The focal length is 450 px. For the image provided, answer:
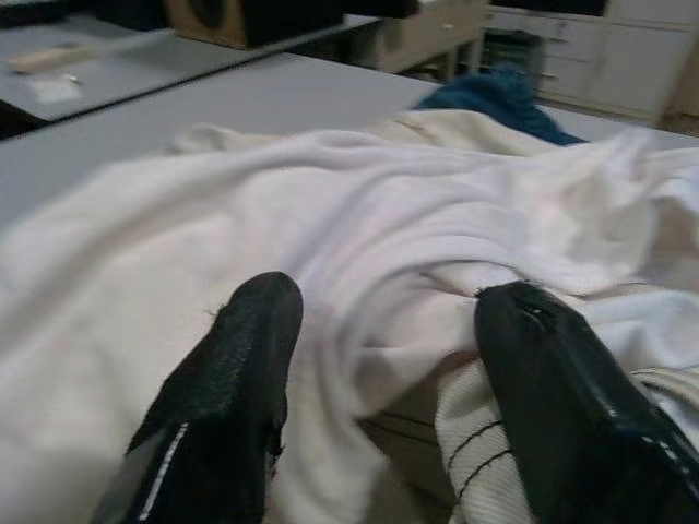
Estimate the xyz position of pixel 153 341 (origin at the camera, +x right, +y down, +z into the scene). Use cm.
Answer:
(-5.2, 2.1, 11.6)

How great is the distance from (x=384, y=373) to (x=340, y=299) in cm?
2.1

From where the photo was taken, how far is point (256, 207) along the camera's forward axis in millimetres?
147

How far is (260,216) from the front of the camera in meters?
0.144

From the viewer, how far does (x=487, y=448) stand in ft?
0.280

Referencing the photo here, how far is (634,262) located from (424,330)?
0.109 m

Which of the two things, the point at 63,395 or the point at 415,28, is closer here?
the point at 63,395

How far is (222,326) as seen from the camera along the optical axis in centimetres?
7.7

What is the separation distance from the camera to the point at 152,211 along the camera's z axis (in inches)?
5.84

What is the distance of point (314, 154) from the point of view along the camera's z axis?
16.7 cm

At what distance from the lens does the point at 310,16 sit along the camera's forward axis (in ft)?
2.726

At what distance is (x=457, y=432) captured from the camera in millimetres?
91

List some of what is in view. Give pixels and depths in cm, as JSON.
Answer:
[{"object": "white garment", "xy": [360, 218], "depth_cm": 14.0}]

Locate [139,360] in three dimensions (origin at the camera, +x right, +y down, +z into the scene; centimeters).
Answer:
(-5.4, 2.5, 11.2)

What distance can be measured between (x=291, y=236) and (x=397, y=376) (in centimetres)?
5.4

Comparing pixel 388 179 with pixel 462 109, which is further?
pixel 462 109

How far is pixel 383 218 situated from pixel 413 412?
6.0 cm

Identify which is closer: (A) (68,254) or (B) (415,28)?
(A) (68,254)
